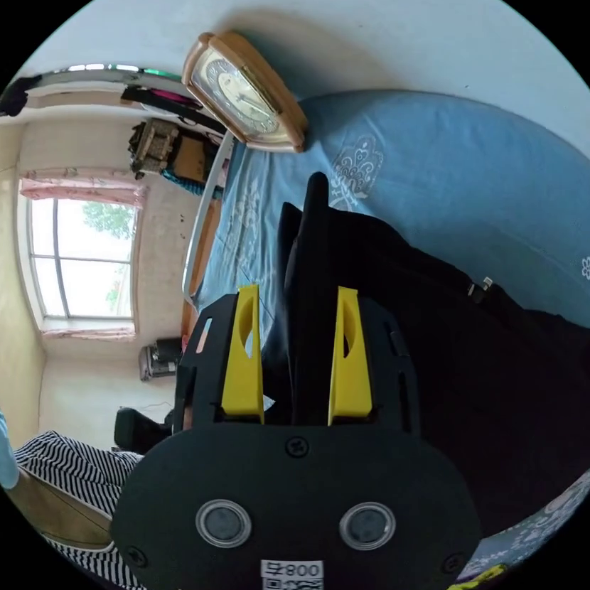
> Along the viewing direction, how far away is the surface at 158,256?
Roughly 340.7 cm.
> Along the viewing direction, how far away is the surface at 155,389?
Roughly 399.1 cm.
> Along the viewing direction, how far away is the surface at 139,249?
Roughly 314.5 cm.
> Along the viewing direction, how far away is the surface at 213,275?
Roughly 118.1 cm.
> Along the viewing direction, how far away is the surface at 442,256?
Roughly 30.9 cm.
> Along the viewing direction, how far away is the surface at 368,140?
Roughly 40.2 cm.
